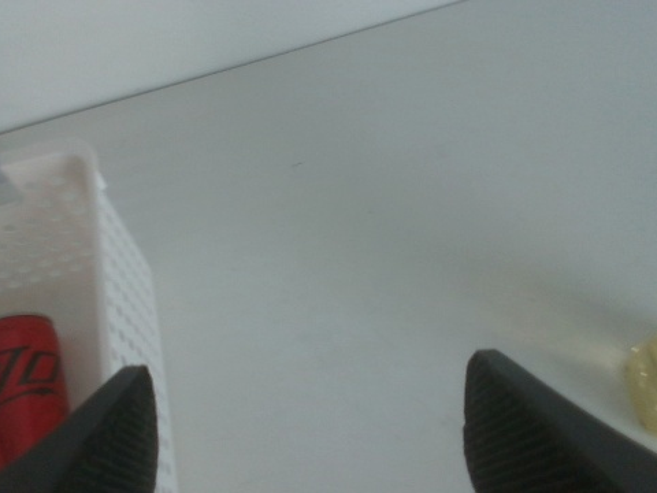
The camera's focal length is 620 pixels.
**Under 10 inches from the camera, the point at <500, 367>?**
yep

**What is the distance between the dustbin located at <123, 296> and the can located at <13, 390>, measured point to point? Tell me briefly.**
About 4.2 inches apart.

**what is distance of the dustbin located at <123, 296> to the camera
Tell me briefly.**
Looks like 13.3 inches.

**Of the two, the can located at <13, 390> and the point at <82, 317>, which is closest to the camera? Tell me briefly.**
The can located at <13, 390>.

